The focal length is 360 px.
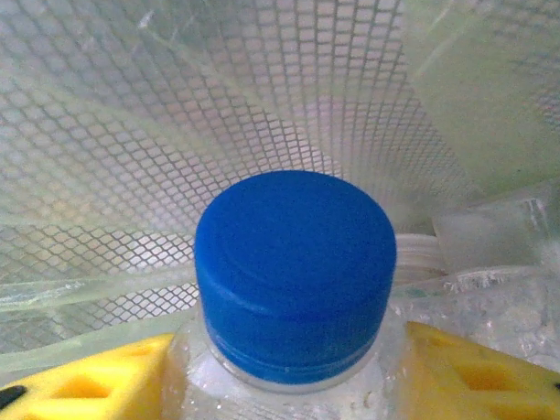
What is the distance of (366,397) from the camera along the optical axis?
75 mm

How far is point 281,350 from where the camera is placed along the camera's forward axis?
63 mm

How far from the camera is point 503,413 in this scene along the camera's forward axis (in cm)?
5.7

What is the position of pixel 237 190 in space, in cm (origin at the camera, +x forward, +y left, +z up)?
(7.4, 0.9, 0.4)

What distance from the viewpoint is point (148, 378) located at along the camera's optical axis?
69 mm

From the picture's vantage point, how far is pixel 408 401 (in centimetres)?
7.8

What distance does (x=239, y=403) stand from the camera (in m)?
0.07

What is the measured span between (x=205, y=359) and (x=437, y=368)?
1.86 inches

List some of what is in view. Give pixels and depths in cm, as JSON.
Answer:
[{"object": "blue-capped bottle", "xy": [295, 275], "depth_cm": 6.2}]

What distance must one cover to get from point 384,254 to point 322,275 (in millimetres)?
13

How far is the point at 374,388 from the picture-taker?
0.07 meters

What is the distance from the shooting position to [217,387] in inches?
2.92

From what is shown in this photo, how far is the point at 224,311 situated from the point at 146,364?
0.91 inches

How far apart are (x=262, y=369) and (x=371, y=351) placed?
0.03 metres

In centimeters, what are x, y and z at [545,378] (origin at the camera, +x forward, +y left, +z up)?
(6.4, -4.8, -3.1)
